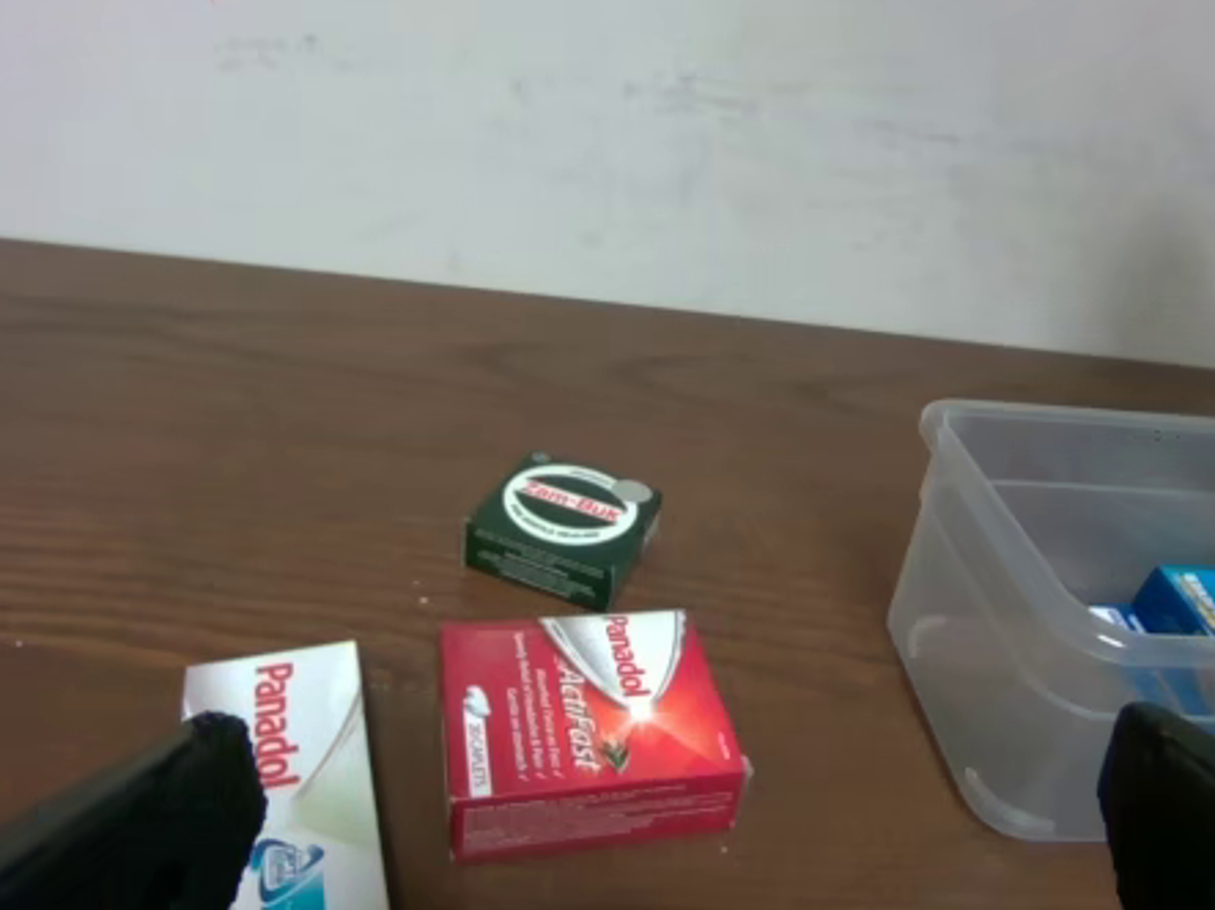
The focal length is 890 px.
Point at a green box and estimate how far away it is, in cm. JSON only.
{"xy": [558, 530], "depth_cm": 35.8}
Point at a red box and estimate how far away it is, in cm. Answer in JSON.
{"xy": [593, 757], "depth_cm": 26.1}
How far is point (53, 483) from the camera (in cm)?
37.5
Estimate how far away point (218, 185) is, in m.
0.562
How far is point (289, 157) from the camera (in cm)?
55.6
